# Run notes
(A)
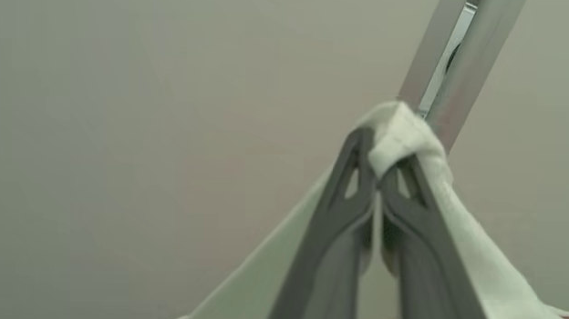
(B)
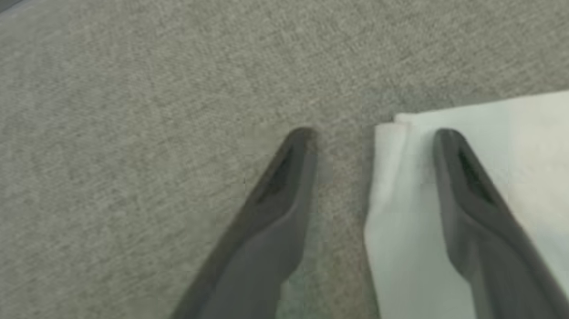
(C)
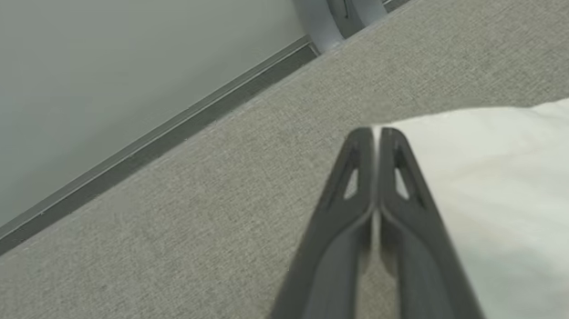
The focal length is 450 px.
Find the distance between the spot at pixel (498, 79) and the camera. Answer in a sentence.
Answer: The distance from the camera to the spot at pixel (498, 79) is 0.22 m.
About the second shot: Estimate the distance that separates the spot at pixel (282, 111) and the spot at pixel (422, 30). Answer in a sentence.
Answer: Measured point to point, the spot at pixel (282, 111) and the spot at pixel (422, 30) are 0.04 m apart.
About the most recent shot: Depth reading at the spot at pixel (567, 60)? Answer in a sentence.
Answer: The spot at pixel (567, 60) appears at a camera distance of 0.21 m.
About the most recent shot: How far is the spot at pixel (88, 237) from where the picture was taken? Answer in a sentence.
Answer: The spot at pixel (88, 237) sits 0.26 m from the camera.
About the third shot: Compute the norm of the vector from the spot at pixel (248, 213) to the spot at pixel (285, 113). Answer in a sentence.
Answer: The segment joining the spot at pixel (248, 213) and the spot at pixel (285, 113) has a length of 0.06 m.
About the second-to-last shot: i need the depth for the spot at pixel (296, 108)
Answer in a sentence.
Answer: The z-distance from the camera to the spot at pixel (296, 108) is 0.11 m.
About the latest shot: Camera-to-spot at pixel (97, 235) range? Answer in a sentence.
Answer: The estimated depth of the spot at pixel (97, 235) from the camera is 0.26 m.
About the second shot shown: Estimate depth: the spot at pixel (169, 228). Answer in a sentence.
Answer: The distance between the camera and the spot at pixel (169, 228) comes out to 0.11 m.
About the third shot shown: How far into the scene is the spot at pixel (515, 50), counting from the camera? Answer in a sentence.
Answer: The range from the camera to the spot at pixel (515, 50) is 0.22 m.
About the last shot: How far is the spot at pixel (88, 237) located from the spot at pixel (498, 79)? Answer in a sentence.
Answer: The actual distance between the spot at pixel (88, 237) and the spot at pixel (498, 79) is close to 0.23 m.
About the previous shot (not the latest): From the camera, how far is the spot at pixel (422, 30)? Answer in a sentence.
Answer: The camera sees the spot at pixel (422, 30) at a depth of 0.10 m.
